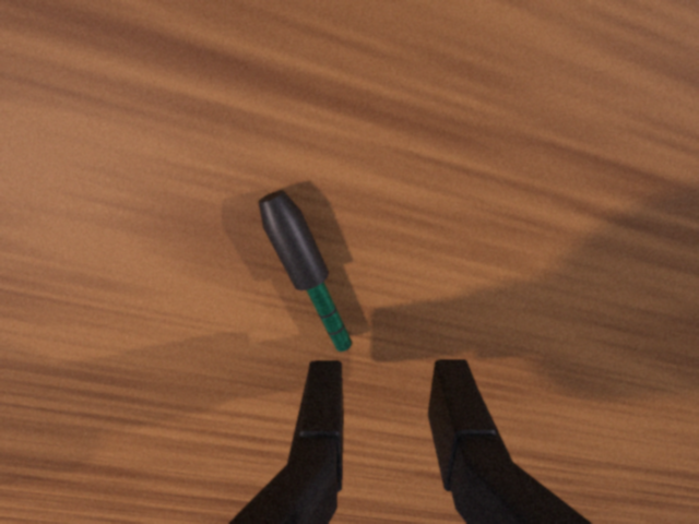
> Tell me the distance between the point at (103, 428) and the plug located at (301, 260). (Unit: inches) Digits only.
5.0
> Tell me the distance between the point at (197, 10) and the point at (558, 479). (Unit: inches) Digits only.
9.5
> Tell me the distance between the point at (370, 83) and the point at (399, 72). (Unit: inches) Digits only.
0.3
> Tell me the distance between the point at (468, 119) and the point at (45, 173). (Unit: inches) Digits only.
4.5
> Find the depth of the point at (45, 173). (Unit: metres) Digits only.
0.096
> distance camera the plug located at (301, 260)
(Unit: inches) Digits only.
3.9
